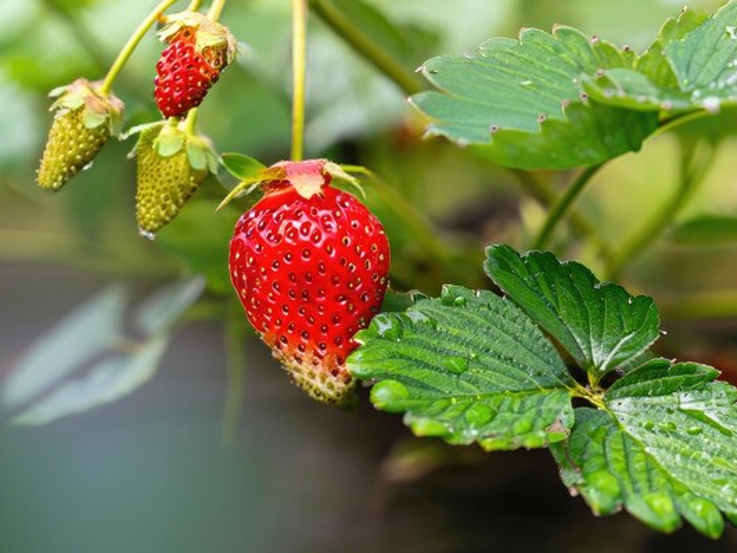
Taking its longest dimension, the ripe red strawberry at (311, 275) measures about 0.035 metres.
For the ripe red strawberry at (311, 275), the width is 0.023 metres.
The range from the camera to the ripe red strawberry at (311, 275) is 0.200 metres.
